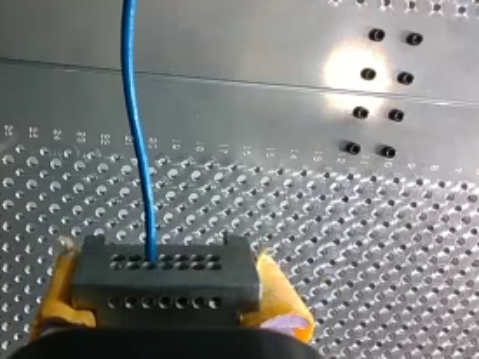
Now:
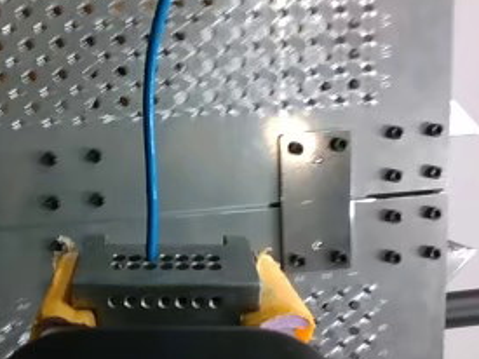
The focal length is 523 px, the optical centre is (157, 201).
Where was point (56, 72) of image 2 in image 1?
out of view
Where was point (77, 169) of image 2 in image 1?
[397, 49]
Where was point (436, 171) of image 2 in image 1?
out of view
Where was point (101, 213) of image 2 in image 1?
[404, 91]
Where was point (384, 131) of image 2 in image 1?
out of view
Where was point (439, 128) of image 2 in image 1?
out of view
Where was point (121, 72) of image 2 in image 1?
out of view
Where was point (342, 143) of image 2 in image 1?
out of view
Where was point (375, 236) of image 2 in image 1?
out of view
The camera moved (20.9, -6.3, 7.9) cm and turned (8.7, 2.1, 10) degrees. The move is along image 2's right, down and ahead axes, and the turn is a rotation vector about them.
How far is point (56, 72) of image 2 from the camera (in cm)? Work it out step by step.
Match in image 1: out of view, so can't triangulate
Depth by eye ≈ 34.6 cm
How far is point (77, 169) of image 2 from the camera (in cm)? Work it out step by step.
Match in image 1: (397, 49)
Lens distortion: small
With the camera's turn undone = (397, 49) rotated by (-8.7, -2.1, -10) degrees = (344, 98)
Parallax in x = 344 - 77 = 267 px
Pixels from centre = 344 - 157 = 187 px
Depth = (focal length * move right - pixels from centre * move ahead) / parallax = (523 * 20.9 - 187 * 7.9) / 267 = (10930.7 - 1477.3) / 267 = 9453.4 / 267 = 35.4 cm
